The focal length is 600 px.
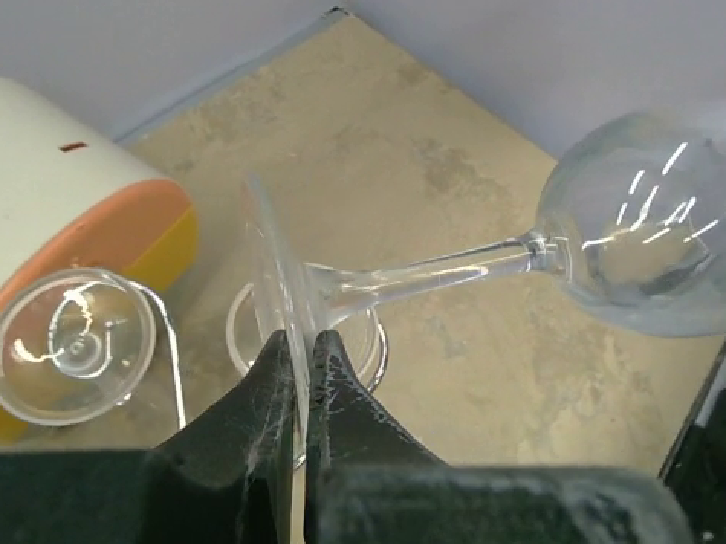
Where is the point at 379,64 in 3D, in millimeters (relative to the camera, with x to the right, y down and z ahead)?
(25, -313, 886)

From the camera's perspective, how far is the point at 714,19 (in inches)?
26.02

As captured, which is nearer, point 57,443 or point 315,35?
point 57,443

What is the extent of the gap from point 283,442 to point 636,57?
796 mm

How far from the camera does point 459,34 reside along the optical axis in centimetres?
87.7

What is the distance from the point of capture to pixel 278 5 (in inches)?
32.59

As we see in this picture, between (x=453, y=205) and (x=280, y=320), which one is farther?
(x=453, y=205)

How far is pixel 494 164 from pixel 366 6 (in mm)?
356

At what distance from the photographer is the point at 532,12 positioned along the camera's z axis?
0.79 m

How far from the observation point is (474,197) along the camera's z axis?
793 millimetres

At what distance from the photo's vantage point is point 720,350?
755mm

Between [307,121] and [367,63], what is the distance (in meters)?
0.16

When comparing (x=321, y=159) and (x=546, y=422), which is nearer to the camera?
(x=546, y=422)

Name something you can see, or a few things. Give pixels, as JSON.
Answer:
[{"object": "clear wine glass", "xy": [693, 231]}]

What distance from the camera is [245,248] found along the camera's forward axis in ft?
2.24

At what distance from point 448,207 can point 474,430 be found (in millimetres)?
288

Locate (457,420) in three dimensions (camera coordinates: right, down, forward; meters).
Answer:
(0.099, 0.155, 0.634)

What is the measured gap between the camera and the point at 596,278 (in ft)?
0.52
